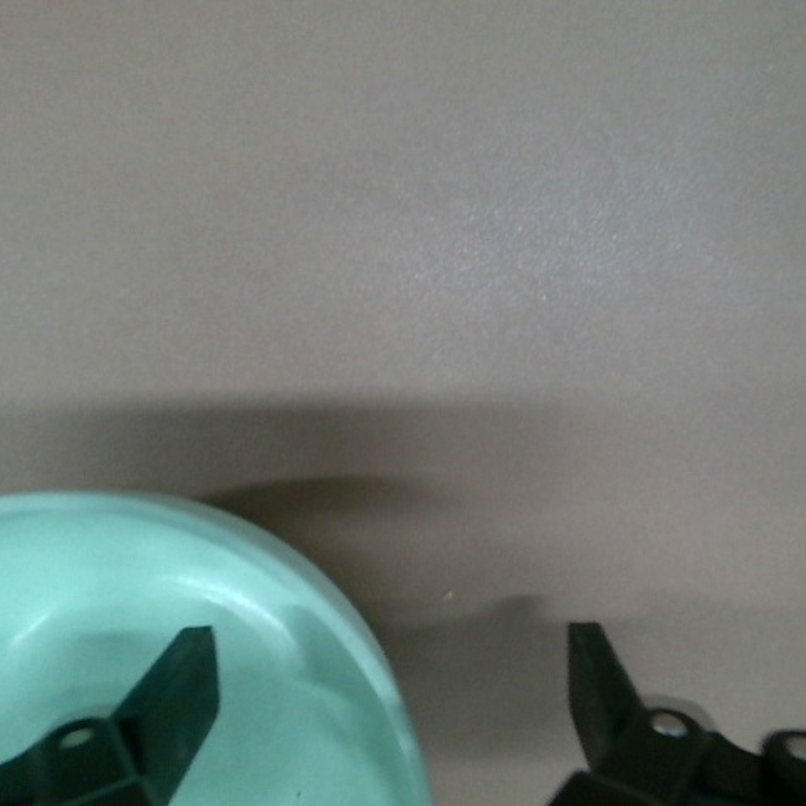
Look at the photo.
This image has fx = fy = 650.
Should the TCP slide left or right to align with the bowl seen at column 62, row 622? left
